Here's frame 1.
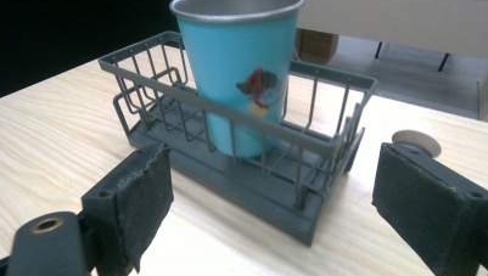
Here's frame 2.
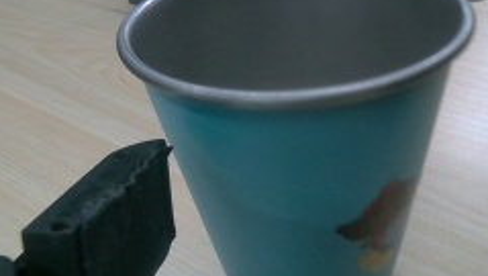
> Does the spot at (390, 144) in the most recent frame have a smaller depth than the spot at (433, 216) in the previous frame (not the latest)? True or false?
False.
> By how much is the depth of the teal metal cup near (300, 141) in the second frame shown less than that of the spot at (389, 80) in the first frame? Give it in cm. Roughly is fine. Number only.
168
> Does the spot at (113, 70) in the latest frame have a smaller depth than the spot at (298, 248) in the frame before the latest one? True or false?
False.
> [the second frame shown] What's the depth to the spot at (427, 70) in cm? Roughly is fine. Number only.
8
